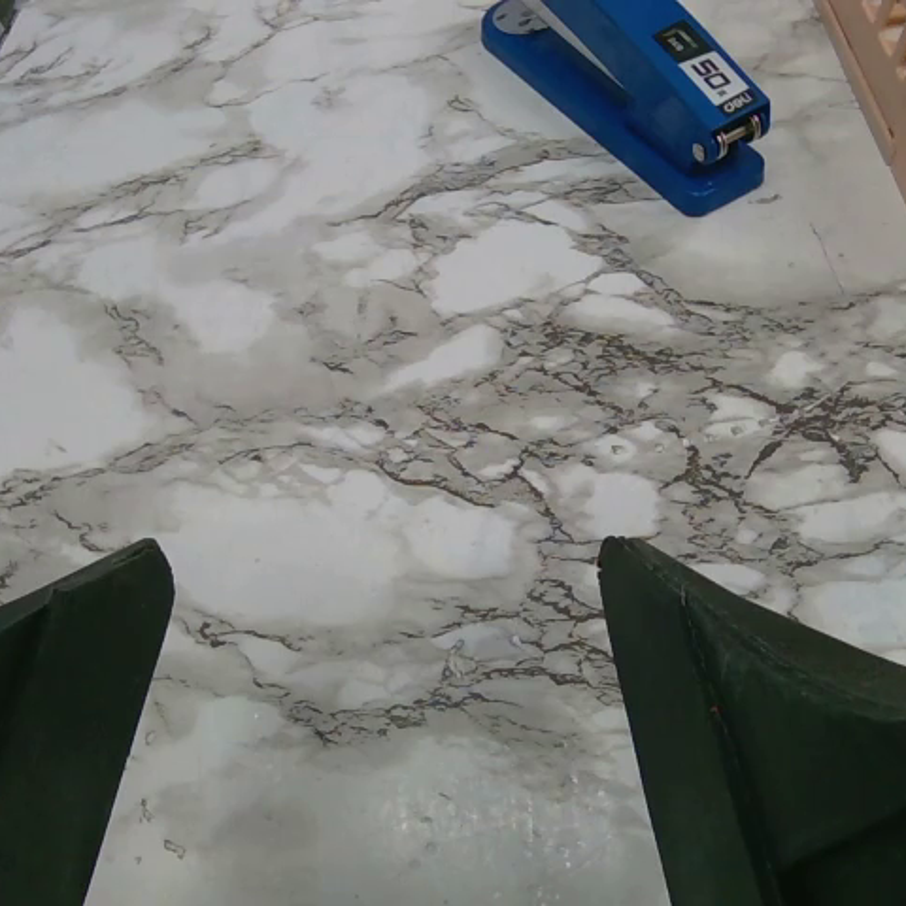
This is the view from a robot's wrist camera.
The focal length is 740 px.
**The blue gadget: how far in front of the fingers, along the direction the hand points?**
Approx. 17.4 cm.

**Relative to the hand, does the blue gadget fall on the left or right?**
Right.

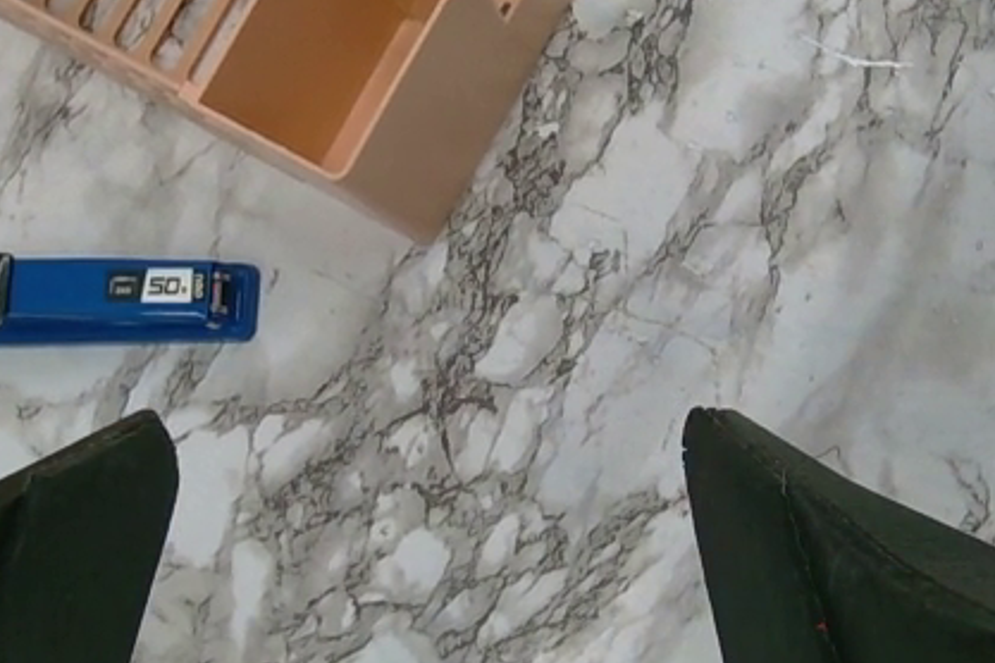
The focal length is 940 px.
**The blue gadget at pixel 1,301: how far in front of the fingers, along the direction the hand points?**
Approx. 15.5 cm.

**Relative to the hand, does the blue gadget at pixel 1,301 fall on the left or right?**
Left.

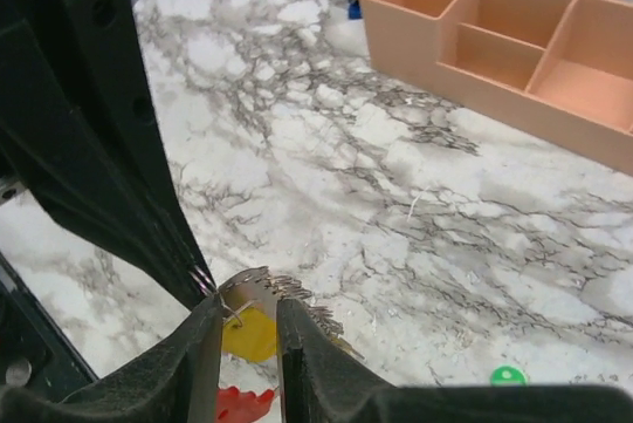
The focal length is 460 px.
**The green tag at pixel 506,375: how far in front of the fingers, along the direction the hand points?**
Approx. 5.5 cm.

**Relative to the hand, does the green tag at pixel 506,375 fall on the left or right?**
Right.

